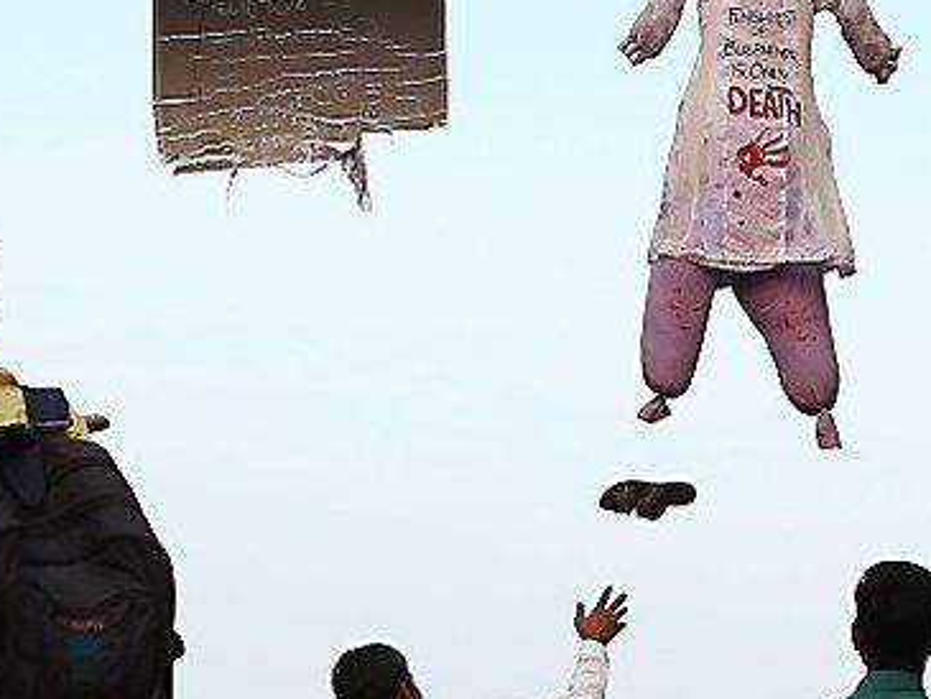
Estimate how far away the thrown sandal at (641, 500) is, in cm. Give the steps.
Endpoints: (598, 497), (696, 501)
Actual size ≈ 27.9 cm
Apparent size = √((696 − 598)² + (501 − 497)²) = 98 px
Focal length ≈ 2680 px
Distance = focal length × actual size / apparent size = 2680 × 27.9 / 98 = 763.0 cm
